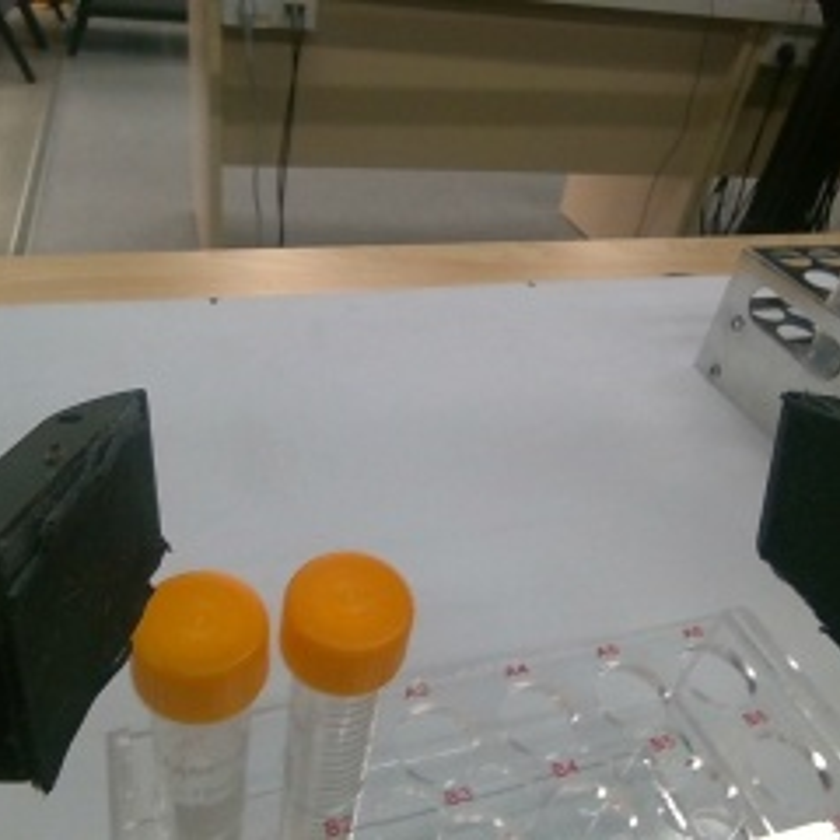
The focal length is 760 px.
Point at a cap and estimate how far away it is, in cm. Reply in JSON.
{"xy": [197, 663], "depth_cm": 10.7}
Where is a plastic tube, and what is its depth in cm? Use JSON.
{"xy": [348, 600], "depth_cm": 11.8}
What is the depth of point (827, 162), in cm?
141.9
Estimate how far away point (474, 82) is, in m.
1.55
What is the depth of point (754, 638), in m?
0.19
